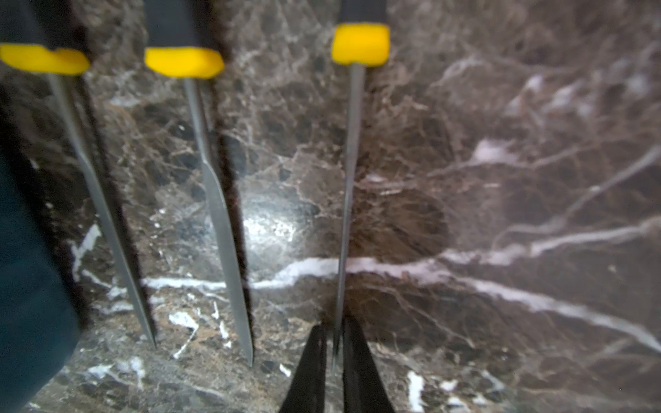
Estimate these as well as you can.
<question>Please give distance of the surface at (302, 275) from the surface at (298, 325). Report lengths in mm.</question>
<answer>25 mm</answer>
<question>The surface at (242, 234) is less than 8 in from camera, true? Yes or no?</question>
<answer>yes</answer>
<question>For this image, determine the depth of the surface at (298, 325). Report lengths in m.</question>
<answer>0.100 m</answer>
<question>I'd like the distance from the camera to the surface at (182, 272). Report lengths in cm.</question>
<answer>9.7 cm</answer>
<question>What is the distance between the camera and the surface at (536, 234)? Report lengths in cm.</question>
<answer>7.2 cm</answer>
